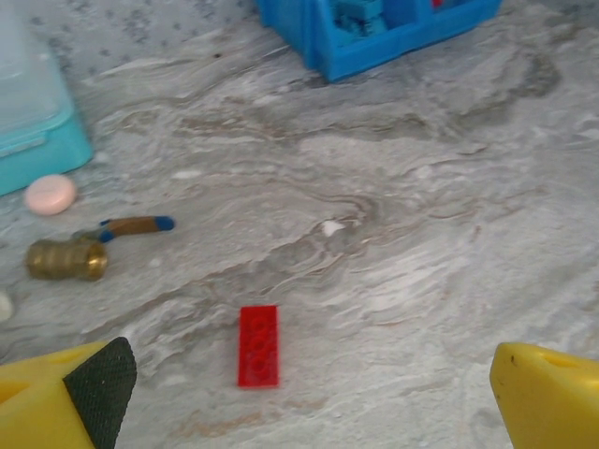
### How much farther off is pixel (124, 80) than the brass fitting @ (65, 259) in cm?
19.3

### How much distance lies between pixel (38, 115) and the brass fitting @ (65, 259), point to point in cm?
15.7

### Pixel (195, 106): how much farther than pixel (1, 327) in cm?
16.2

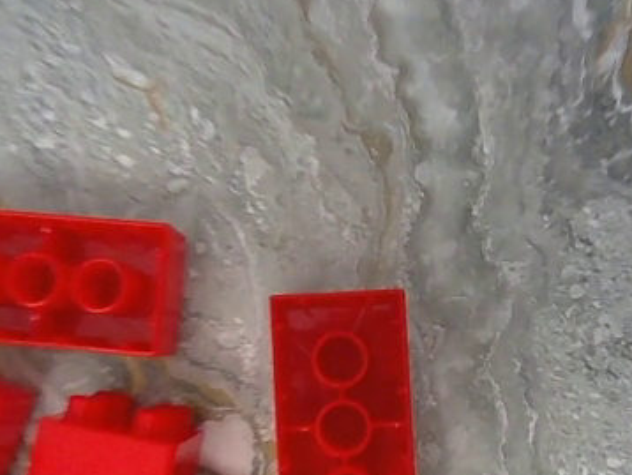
### How much farther off is pixel (449, 105) than the long red brick @ (343, 428) in cm?
3.3

### How much distance lies between the long red brick @ (343, 428) and pixel (449, 105), point to point in cm?
9.1

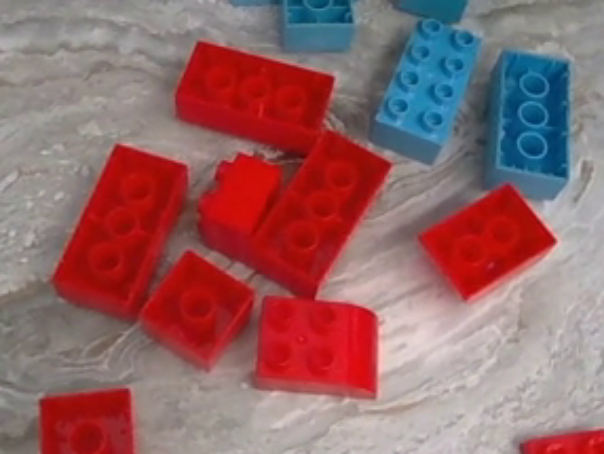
### How much distance lies between pixel (364, 100) and the blue legos @ (438, 70), point to point in cm?
3.7

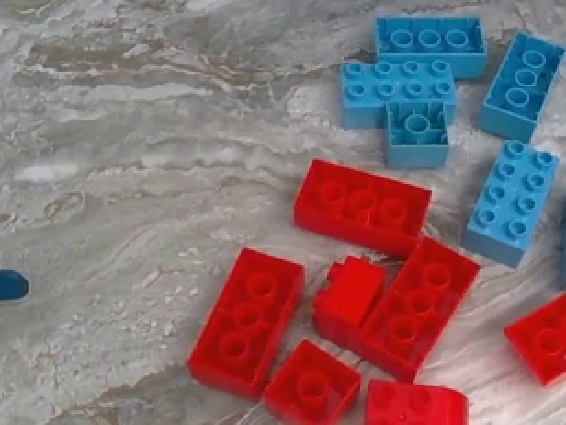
### How much distance lies between pixel (452, 203) and the light blue legos @ (519, 197), point to point in cm?
3.7

